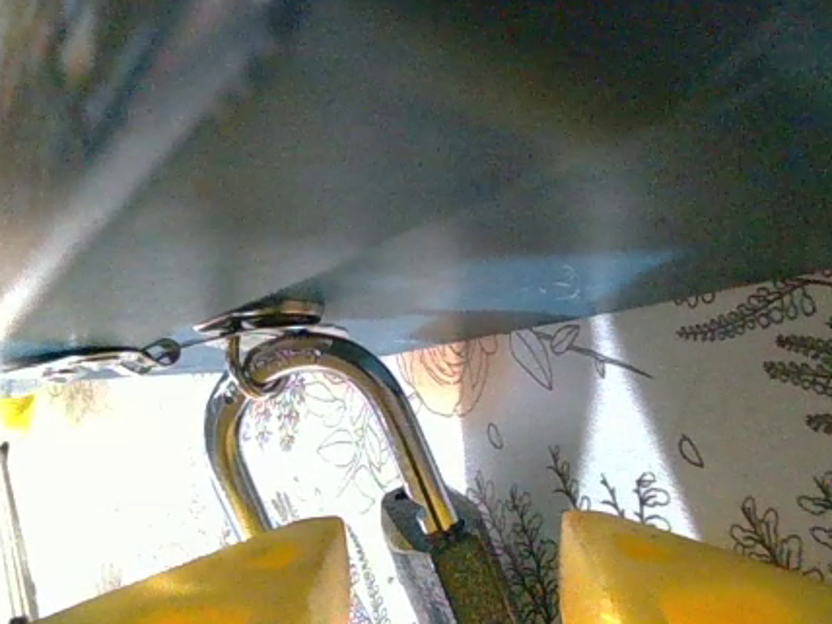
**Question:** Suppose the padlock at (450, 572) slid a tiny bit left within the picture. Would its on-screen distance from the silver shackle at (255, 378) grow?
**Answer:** no

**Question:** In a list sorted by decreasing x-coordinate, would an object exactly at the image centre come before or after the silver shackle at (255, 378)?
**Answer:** before

